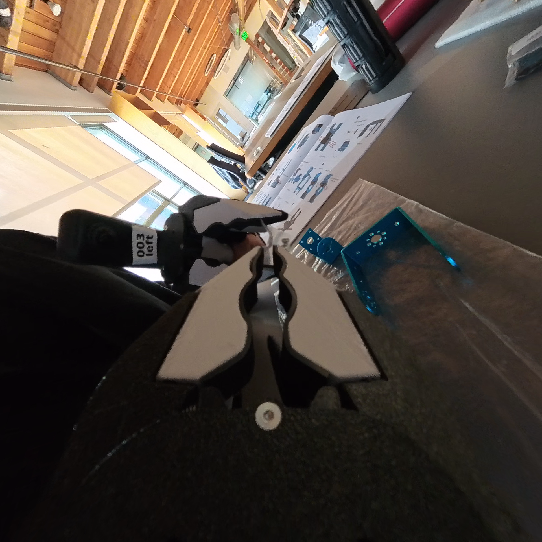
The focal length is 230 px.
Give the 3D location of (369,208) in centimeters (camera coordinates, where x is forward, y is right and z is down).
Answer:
(23.8, 10.3, -6.6)

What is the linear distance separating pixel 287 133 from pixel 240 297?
113.5cm

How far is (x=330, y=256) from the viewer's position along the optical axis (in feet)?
0.78

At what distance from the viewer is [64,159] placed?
2.50 m

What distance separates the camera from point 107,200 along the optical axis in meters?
2.52

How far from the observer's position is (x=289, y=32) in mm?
3631

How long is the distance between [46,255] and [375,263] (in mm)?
372

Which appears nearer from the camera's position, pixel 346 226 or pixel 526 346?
pixel 526 346

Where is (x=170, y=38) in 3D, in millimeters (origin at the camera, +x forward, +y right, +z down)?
(4693, -2077, -4798)

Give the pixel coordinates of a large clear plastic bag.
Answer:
(439, 293)

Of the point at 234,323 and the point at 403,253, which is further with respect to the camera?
the point at 403,253

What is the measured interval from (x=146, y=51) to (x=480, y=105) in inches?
246.76

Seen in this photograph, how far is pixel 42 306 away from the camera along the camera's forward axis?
0.767 feet

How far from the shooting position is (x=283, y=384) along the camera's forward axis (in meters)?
0.21

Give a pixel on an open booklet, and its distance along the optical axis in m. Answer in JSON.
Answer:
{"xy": [328, 158], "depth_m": 0.394}

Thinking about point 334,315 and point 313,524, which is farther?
point 334,315

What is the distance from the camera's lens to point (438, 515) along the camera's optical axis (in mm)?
38

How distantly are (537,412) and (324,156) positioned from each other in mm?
411

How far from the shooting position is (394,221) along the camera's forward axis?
182mm
